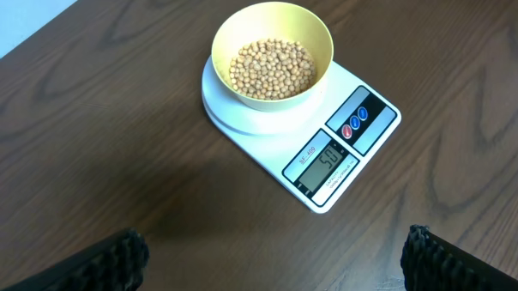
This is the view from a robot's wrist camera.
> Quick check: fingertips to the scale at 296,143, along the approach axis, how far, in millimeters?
Looks like 200 mm.
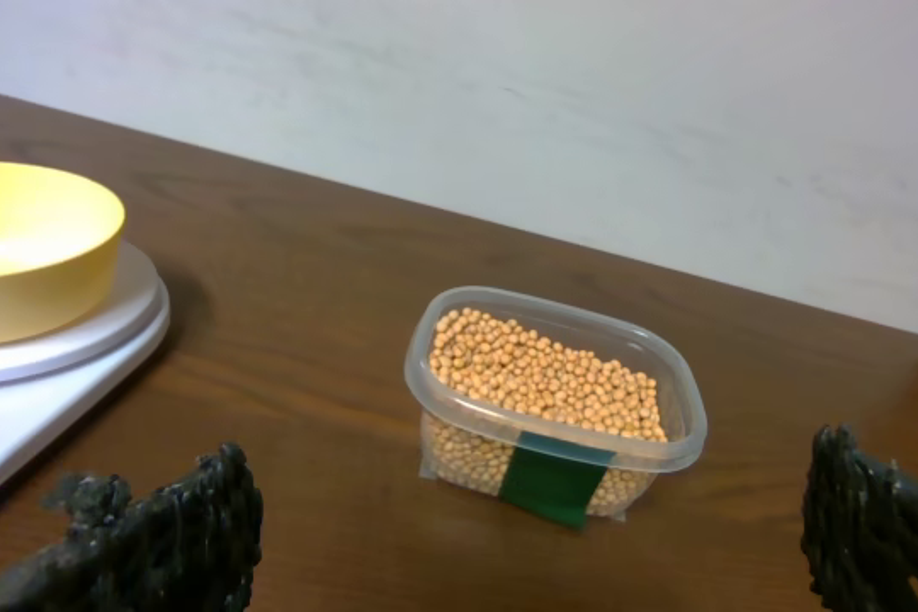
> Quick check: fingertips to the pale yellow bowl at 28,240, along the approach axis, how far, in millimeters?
Looks like 217 mm.
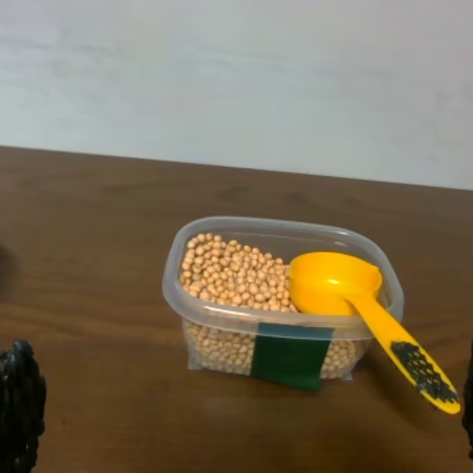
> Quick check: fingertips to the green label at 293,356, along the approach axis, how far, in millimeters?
Looks like 147 mm.
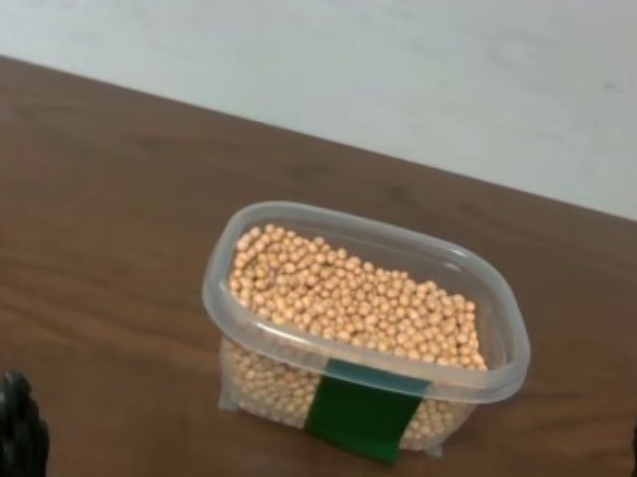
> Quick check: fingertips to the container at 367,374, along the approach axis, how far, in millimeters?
Looks like 132 mm.
